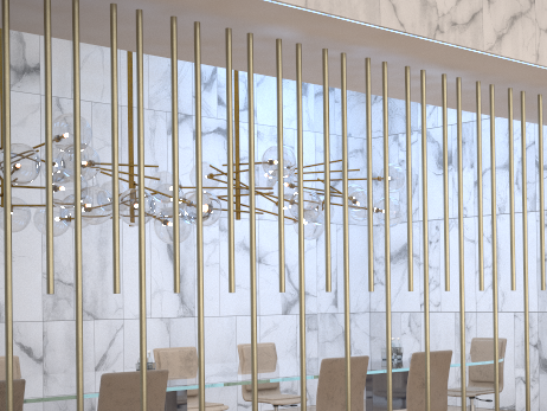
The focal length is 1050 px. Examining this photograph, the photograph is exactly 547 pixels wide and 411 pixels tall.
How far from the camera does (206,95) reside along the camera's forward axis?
44.3 ft

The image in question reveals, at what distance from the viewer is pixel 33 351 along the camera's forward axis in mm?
11782

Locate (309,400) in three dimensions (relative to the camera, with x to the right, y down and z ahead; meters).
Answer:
(0.48, 2.65, 14.16)

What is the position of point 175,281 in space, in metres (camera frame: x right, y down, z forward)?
(-0.34, 0.27, 3.78)

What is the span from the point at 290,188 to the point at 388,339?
5017 millimetres

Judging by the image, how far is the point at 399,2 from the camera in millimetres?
4219

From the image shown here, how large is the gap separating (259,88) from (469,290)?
3.82m

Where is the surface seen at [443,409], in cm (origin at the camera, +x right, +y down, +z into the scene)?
(144, 174, 878)

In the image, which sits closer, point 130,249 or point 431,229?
point 130,249

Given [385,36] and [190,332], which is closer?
[385,36]

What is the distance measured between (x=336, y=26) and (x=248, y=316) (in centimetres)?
972

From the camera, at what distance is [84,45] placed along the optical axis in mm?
12497

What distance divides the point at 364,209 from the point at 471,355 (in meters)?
2.39

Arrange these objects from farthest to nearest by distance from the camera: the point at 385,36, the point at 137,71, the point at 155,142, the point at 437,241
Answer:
the point at 437,241 → the point at 155,142 → the point at 385,36 → the point at 137,71

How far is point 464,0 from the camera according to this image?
14.7 feet

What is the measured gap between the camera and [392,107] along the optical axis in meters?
14.8

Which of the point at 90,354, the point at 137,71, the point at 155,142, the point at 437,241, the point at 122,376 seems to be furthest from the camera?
the point at 437,241

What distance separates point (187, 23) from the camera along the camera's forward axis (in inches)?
163

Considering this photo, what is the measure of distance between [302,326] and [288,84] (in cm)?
1045

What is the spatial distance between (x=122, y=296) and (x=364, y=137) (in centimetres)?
454

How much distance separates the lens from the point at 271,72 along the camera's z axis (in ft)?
16.4

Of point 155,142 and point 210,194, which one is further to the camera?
point 155,142

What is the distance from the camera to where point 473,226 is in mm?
13562
